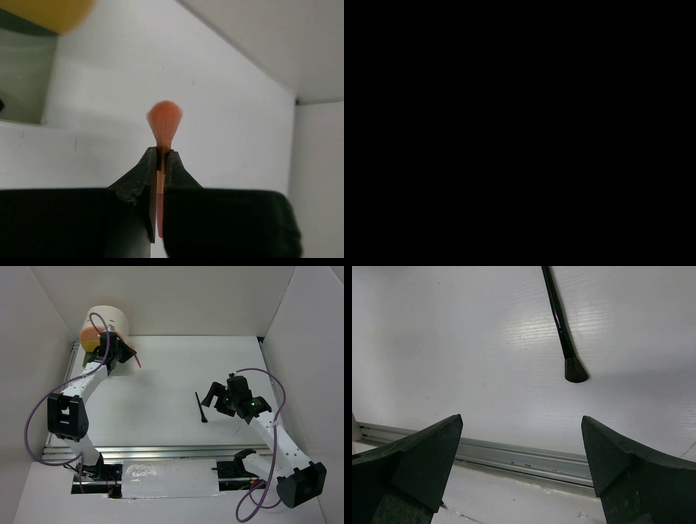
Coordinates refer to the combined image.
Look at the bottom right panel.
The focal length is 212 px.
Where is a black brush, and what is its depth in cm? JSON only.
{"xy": [563, 336], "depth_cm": 25.9}
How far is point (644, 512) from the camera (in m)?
0.071
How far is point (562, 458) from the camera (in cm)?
32.4
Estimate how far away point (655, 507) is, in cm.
6.5
